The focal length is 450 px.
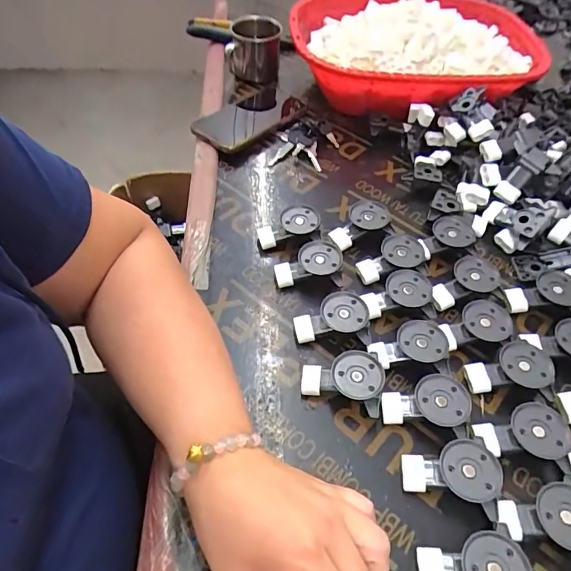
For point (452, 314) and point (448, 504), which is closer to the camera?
point (448, 504)

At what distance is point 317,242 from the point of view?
459 millimetres

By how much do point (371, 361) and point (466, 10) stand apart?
2.301ft

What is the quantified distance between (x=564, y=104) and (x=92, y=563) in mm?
844

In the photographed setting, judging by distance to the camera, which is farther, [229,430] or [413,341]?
[413,341]

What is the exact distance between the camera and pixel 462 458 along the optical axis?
331 mm

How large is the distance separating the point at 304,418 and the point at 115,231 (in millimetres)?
226

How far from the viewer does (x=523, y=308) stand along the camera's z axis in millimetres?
440

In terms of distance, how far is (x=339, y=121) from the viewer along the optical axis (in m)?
0.634

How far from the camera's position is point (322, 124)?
588 mm

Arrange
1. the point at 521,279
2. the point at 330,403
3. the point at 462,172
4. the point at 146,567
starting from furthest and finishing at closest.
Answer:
the point at 462,172
the point at 521,279
the point at 330,403
the point at 146,567

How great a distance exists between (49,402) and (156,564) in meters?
0.132

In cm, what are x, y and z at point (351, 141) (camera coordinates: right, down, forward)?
(9.0, -19.7, 61.3)

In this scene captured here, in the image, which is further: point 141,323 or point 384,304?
point 384,304

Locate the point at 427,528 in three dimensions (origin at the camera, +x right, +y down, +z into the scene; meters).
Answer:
(0.104, 0.177, 0.326)

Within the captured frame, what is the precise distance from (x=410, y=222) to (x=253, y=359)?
252 millimetres

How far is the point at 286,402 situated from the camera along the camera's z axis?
383 millimetres

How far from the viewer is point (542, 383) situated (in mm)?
372

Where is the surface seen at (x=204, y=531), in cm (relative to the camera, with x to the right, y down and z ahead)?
(-4.9, 14.9, 27.1)

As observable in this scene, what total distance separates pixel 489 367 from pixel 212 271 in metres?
0.278

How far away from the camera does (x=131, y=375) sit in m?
0.328

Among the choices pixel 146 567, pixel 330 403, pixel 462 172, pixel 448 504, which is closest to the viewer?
pixel 146 567

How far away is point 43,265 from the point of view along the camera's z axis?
0.313 meters
